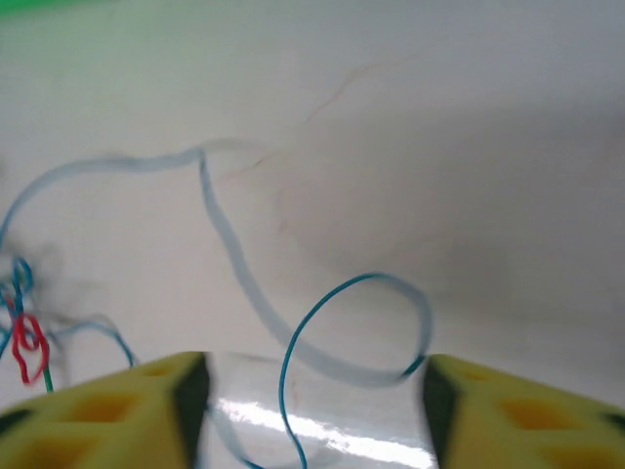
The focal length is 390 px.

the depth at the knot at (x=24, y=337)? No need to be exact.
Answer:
24cm
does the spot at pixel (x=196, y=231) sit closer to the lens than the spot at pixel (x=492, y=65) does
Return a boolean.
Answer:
false
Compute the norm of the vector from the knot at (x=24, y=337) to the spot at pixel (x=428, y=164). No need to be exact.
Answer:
26cm
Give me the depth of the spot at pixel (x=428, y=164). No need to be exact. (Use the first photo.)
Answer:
16cm
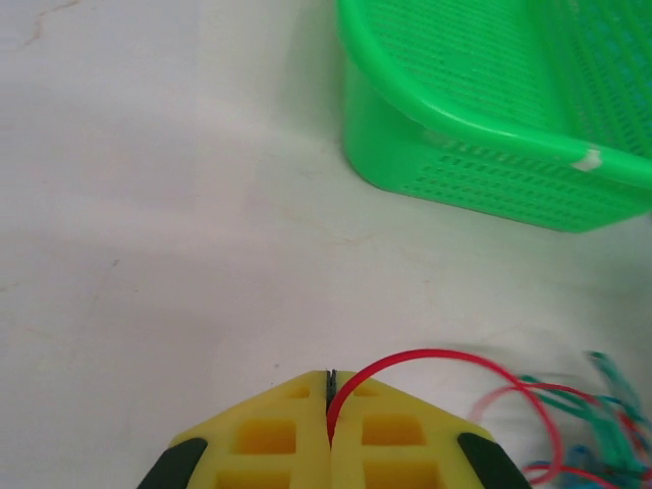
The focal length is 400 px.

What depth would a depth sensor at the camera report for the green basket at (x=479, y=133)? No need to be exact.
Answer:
16cm
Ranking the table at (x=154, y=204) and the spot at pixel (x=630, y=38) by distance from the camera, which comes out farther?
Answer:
the spot at pixel (x=630, y=38)
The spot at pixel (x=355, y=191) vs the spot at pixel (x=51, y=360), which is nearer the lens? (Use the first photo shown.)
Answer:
the spot at pixel (x=355, y=191)
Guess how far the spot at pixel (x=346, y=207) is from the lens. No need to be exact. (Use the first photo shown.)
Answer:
17cm
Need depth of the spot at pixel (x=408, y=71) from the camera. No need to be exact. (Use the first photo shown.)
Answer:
16cm
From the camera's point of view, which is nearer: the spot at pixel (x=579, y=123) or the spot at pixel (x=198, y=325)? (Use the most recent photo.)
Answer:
the spot at pixel (x=198, y=325)
